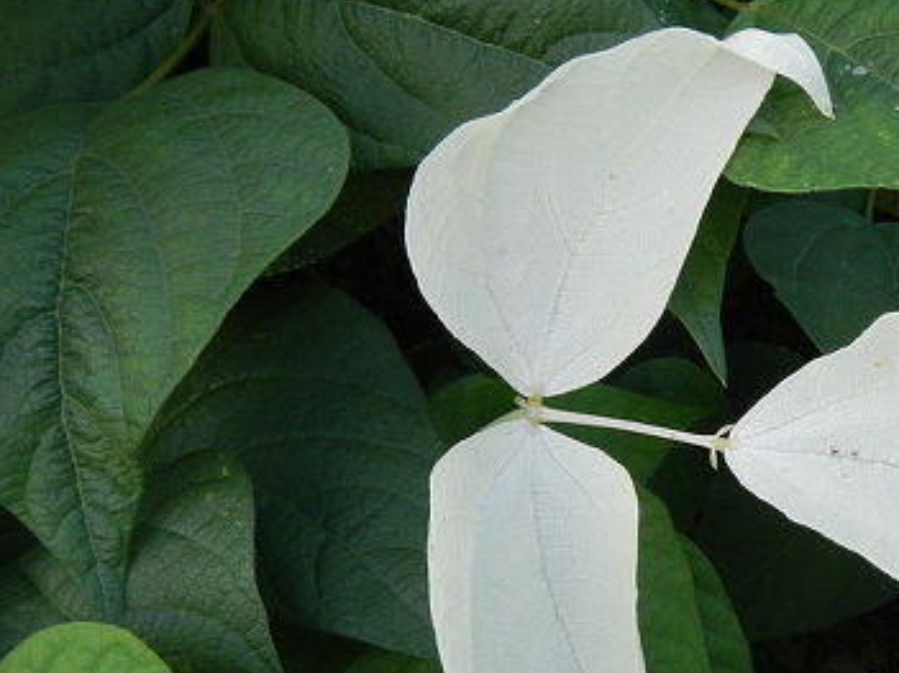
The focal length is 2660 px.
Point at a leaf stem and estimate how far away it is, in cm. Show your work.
Location: (626, 426)
Endpoints: (523, 408), (728, 446)
Apparent span = √((728 - 523)² + (446 - 408)²) = 208 px
True span ≈ 3.6 cm
Depth = focal length · true span / apparent span = 2660 · 3.6 / 208 = 46.0 cm
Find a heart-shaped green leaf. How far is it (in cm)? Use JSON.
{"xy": [67, 280], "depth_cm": 44.4}
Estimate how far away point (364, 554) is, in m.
0.477
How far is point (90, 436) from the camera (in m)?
0.434
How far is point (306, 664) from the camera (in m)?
0.498
